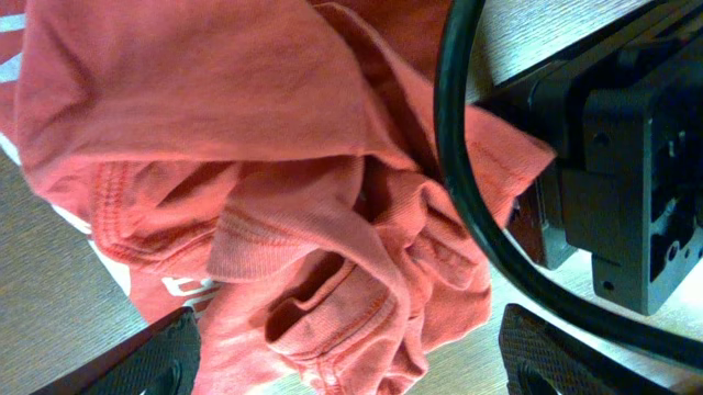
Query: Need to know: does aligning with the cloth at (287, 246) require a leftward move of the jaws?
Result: yes
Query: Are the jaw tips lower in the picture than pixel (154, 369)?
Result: No.
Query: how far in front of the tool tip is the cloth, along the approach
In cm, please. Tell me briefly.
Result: 4.9 cm along the approach axis.
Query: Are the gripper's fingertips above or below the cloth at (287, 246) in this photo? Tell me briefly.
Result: The gripper's fingertips appear below the cloth at (287, 246) in the photo.
